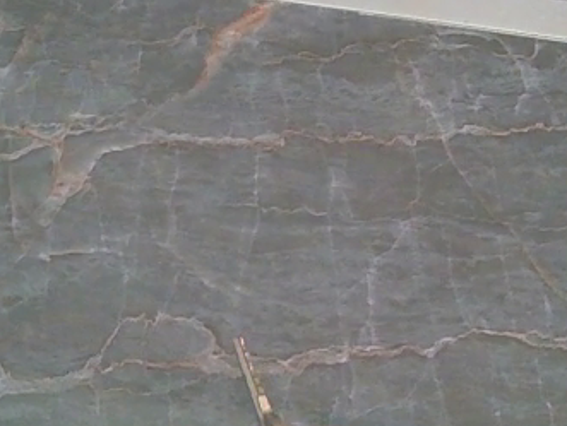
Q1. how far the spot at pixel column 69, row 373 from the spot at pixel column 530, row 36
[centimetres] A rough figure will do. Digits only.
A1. 18

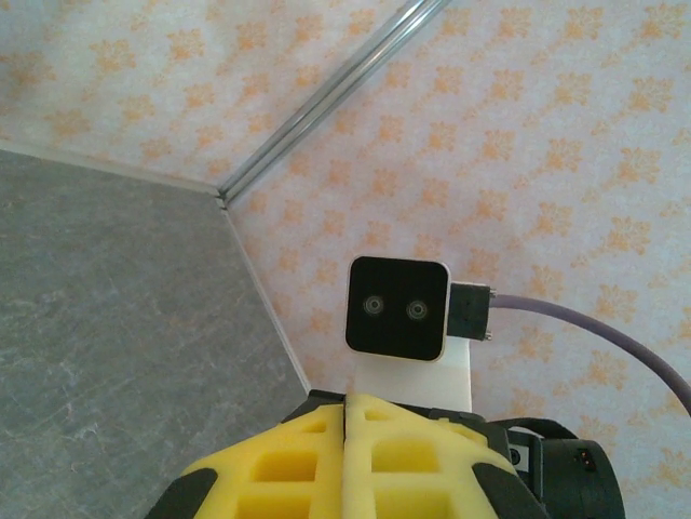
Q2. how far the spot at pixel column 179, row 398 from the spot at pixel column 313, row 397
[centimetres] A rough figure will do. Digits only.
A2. 42

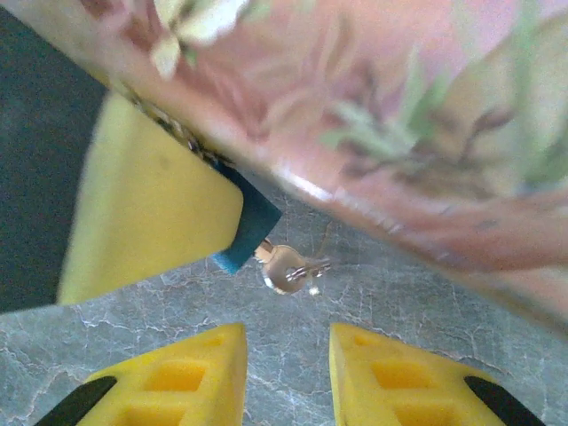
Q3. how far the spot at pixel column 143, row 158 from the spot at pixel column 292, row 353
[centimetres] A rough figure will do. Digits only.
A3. 12

